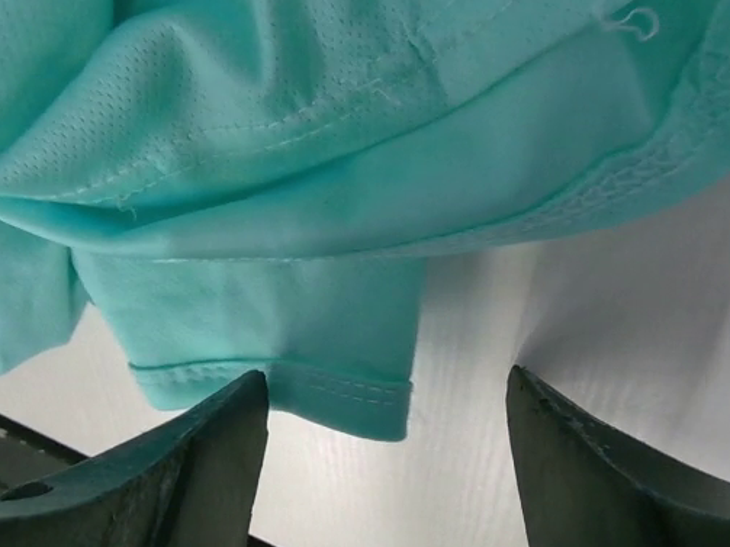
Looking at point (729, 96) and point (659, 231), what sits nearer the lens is point (729, 96).
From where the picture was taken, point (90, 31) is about 4.5 in away.
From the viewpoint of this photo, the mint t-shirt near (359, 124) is 4.2 in away.
